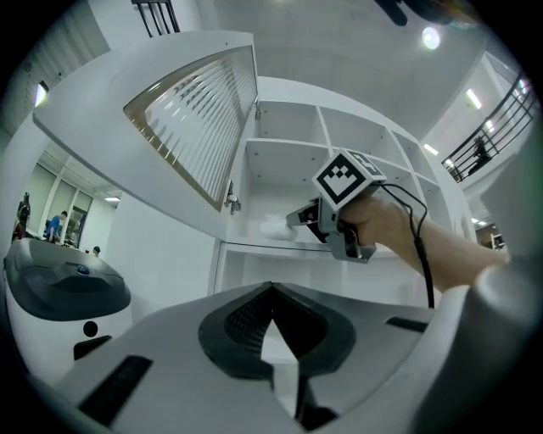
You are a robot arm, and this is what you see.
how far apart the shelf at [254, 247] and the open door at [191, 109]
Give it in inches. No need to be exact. Estimated: 10 inches.
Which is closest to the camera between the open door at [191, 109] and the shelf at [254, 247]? Going with the open door.
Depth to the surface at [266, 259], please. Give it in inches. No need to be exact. Maybe 20 inches.
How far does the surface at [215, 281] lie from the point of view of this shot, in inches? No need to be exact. 10 inches from the camera.
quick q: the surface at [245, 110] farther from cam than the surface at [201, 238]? No
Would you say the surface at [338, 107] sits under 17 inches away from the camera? No
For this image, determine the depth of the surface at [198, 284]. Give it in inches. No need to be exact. The camera is 20 inches from the surface at [198, 284].
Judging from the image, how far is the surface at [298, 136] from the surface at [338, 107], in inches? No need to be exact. Approximately 33 inches.
